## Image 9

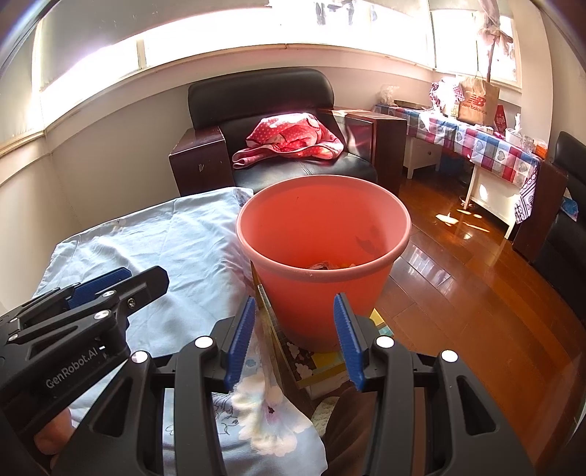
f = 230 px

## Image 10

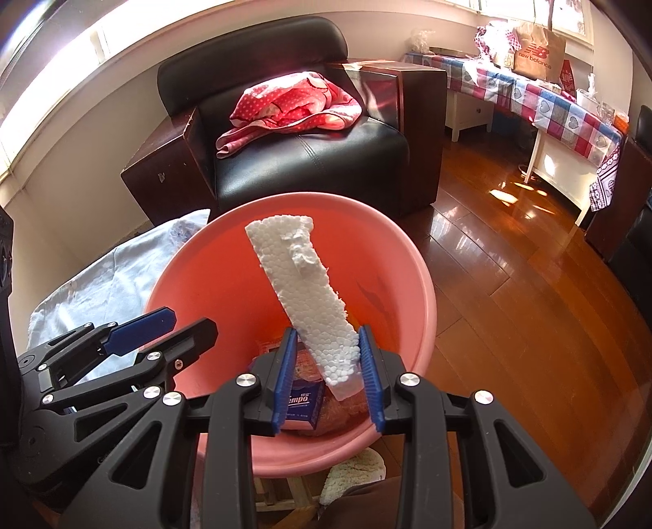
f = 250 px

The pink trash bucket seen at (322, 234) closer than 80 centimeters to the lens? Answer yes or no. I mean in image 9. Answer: Yes
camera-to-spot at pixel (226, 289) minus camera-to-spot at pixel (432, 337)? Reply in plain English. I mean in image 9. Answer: About -37.3 centimeters.
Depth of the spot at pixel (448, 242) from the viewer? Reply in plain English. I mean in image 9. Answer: Roughly 95.0 centimeters from the viewpoint.
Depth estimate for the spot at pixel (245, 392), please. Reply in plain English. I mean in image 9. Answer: Depth: 15.1 centimeters.
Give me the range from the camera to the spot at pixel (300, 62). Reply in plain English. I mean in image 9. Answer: That's 107.7 centimeters.
